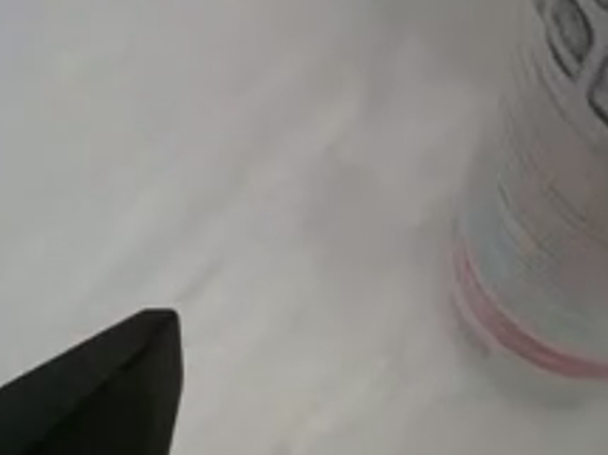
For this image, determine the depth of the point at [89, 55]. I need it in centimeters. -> approximately 24.5 cm
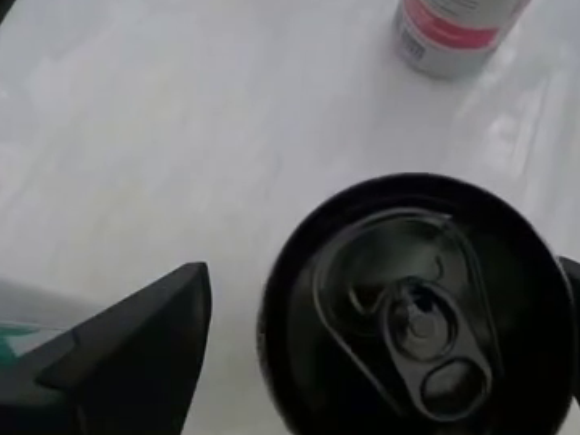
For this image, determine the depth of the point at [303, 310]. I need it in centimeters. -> approximately 9.2 cm
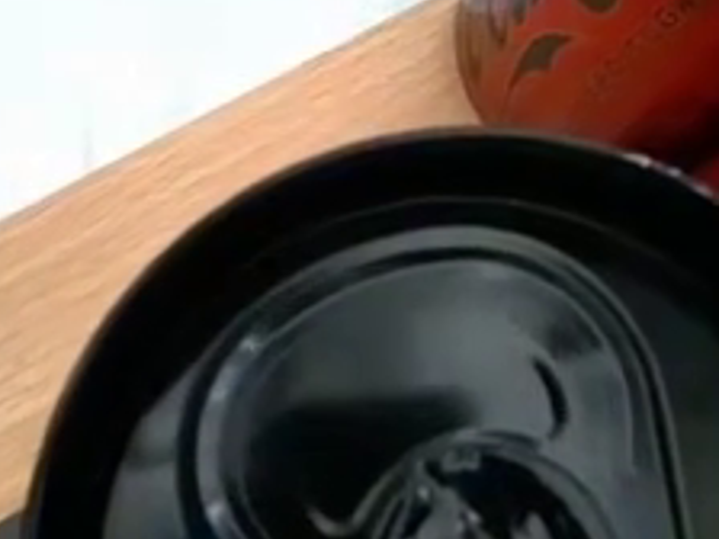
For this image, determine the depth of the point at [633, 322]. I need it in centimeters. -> approximately 8.0 cm
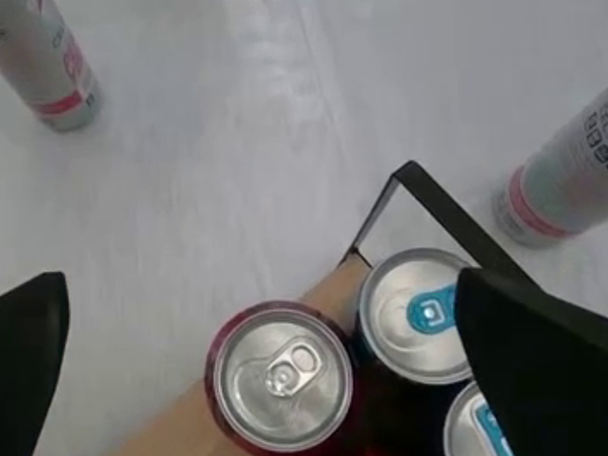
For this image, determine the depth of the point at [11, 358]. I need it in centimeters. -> approximately 7.4 cm
